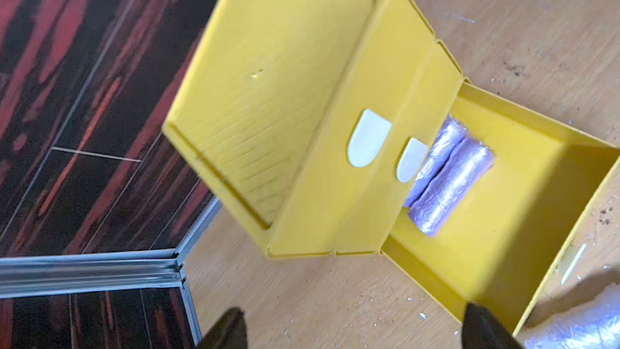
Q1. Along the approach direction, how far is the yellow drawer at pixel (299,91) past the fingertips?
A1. 0.158 metres

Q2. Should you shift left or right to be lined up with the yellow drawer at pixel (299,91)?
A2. Left

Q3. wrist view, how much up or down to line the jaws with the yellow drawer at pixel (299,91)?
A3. Up: 0.008 metres

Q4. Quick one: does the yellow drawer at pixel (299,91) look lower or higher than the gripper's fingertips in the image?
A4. Higher

